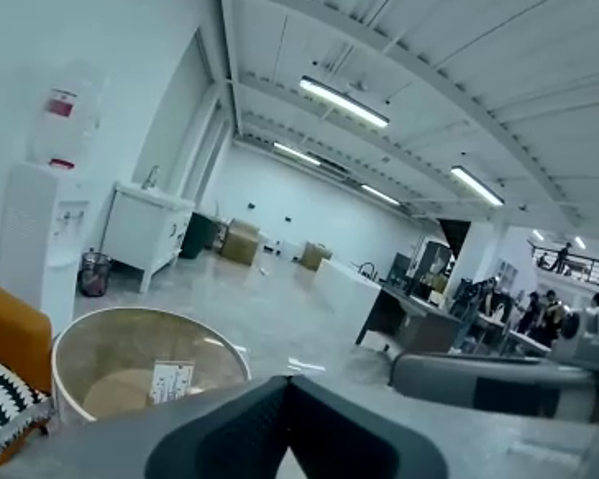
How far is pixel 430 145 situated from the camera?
327.2 cm

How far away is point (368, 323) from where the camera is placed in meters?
2.47

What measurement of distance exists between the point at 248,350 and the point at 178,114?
2.73 m

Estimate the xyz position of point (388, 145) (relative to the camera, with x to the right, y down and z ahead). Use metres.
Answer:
(1.422, -1.505, 3.760)

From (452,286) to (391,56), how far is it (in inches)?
169.04

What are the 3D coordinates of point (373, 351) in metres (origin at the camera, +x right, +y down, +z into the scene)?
(0.790, 1.176, 2.436)

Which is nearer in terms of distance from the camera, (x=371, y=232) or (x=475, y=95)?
(x=475, y=95)

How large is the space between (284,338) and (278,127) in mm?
4085

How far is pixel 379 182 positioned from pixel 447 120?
2373mm

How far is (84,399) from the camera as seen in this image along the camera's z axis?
52.6 cm

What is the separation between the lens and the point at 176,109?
2479mm

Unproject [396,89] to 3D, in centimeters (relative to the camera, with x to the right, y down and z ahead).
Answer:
(109.2, -166.8, 246.6)

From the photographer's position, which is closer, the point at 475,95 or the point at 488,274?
the point at 475,95

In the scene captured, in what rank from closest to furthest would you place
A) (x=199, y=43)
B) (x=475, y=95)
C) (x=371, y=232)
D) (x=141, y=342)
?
(x=141, y=342) < (x=475, y=95) < (x=199, y=43) < (x=371, y=232)

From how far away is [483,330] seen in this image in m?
3.35

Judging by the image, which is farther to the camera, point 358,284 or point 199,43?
point 358,284

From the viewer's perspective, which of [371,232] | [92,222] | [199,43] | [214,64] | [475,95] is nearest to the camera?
[92,222]

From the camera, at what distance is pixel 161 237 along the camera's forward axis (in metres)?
1.78

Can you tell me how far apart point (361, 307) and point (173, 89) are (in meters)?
3.39

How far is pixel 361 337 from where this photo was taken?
8.124 ft

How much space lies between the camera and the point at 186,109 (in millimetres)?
2798

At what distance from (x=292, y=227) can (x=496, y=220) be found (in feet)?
12.91

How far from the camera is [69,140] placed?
737 mm
